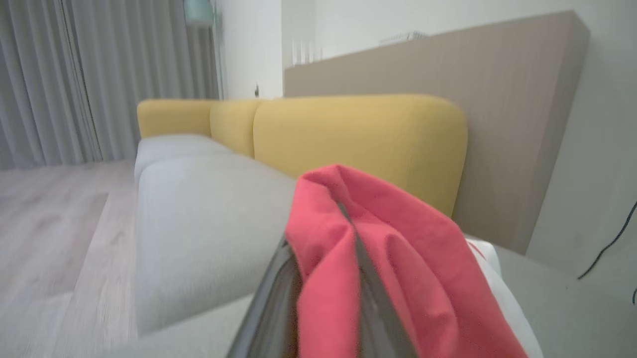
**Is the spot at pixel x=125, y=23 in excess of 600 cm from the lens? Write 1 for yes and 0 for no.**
0

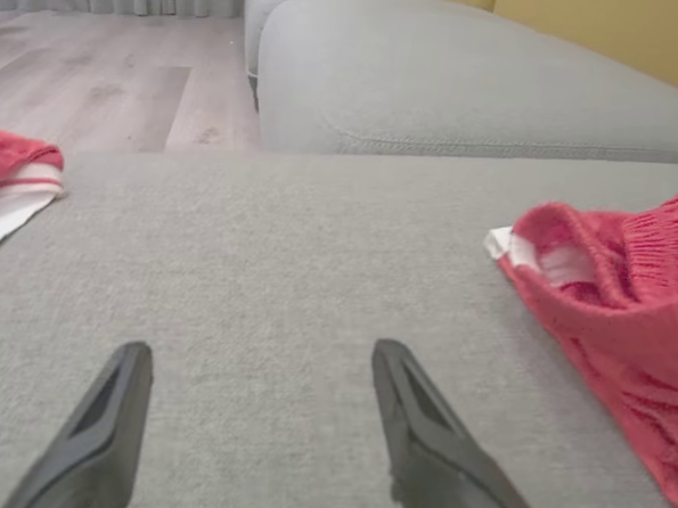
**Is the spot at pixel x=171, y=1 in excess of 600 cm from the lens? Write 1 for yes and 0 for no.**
0

